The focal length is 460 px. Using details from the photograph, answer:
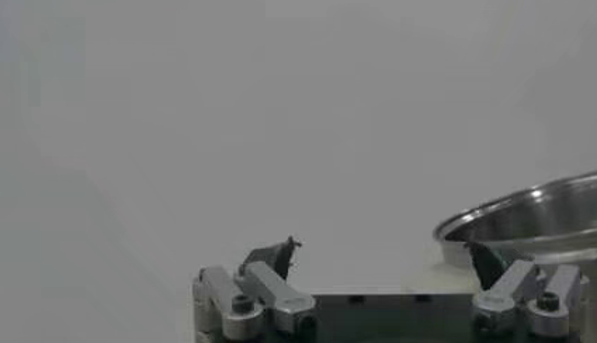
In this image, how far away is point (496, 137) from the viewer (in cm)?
71.0

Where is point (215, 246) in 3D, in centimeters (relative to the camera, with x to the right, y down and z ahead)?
(-12.0, 11.0, 71.3)

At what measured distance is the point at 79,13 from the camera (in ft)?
2.291

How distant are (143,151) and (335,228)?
30.4 cm

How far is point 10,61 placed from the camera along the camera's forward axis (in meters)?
0.698

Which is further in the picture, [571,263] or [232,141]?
[232,141]

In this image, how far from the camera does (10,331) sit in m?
0.713

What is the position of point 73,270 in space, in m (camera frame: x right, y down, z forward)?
(-0.316, 0.139, 0.711)

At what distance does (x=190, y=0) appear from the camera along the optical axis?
2.302 feet

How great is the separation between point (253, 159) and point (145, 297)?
0.251m

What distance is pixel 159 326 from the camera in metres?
0.714

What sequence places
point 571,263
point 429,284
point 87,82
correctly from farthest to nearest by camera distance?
point 87,82 > point 429,284 > point 571,263

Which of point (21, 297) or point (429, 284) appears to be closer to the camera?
point (429, 284)

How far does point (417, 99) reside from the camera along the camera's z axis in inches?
27.99

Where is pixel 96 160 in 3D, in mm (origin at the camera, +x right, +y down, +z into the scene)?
(-289, -17, 707)

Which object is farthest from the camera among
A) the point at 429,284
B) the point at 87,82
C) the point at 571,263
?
the point at 87,82

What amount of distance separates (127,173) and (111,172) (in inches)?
0.85

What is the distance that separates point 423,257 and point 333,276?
14.2cm

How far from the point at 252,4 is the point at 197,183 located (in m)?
0.281

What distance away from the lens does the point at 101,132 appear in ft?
2.315

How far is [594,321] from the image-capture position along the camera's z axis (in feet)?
0.827

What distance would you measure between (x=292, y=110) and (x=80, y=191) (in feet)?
1.068

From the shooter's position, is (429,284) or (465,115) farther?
(465,115)
